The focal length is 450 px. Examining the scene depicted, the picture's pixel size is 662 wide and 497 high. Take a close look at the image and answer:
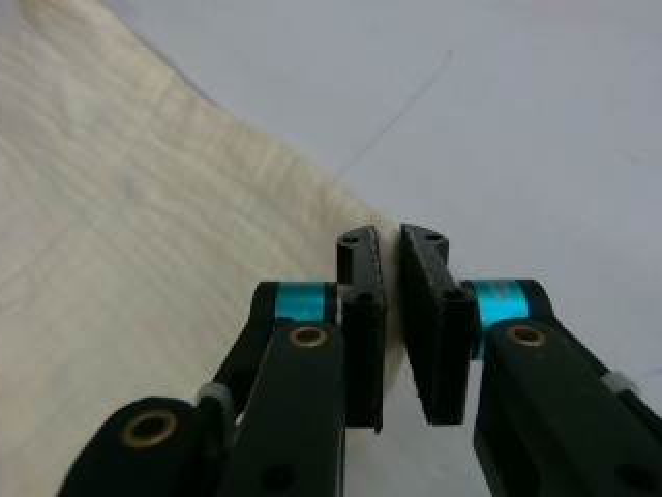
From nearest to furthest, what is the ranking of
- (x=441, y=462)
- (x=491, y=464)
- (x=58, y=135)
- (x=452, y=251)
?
(x=491, y=464) → (x=441, y=462) → (x=452, y=251) → (x=58, y=135)

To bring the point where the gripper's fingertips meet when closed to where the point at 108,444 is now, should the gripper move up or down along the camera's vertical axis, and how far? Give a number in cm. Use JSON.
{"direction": "down", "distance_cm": 1.6}

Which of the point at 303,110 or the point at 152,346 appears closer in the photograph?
the point at 152,346

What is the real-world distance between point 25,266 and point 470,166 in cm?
19.0

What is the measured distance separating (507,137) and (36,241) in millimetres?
205

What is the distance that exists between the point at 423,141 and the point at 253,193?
7.2cm

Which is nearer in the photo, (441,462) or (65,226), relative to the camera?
(441,462)

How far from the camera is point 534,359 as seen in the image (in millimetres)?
63

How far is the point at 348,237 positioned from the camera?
0.349 ft

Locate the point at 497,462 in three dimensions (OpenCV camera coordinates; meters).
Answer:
(0.025, 0.033, 0.068)

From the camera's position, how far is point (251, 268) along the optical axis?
0.558 feet

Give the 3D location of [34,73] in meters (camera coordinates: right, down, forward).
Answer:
(-0.174, -0.102, 0.265)

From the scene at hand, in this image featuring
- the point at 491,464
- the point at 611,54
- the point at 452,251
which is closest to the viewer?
the point at 491,464

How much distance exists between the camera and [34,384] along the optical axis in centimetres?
16.7

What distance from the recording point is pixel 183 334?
16.3 centimetres

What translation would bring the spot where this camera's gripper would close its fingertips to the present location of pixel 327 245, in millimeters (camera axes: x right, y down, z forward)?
(-12, -8, 54)

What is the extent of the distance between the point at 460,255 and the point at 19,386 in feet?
0.550

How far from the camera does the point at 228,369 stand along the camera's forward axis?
7.2 cm

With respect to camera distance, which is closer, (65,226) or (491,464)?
(491,464)

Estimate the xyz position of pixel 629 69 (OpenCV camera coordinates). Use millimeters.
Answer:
(120, -72, 176)

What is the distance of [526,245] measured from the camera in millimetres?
151

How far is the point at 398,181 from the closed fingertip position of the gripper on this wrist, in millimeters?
72

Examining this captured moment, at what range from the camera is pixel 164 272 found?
0.178m

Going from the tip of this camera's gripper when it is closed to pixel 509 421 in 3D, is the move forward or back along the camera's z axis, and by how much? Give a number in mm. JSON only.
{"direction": "back", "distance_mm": 48}

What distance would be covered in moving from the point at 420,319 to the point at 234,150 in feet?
0.457

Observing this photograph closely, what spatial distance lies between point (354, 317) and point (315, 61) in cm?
17.5

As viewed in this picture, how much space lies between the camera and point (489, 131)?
0.578 feet
